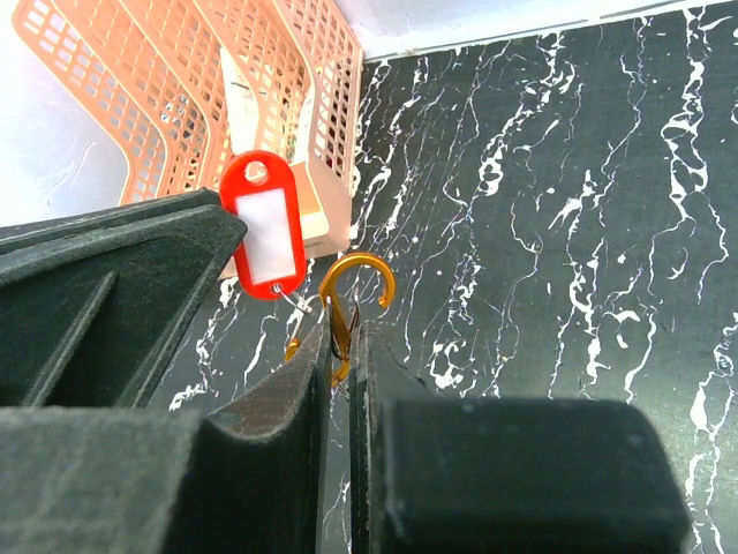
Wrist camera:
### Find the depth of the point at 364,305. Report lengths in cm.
46.5 cm.

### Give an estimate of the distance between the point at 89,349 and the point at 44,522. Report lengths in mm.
Best guess: 108 mm.

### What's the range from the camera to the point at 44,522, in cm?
Maybe 2.9 cm.

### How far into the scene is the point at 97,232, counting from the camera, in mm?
I'd estimate 117 mm.

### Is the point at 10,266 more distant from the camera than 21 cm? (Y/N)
N

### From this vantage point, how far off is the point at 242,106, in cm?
The depth is 58.3 cm.

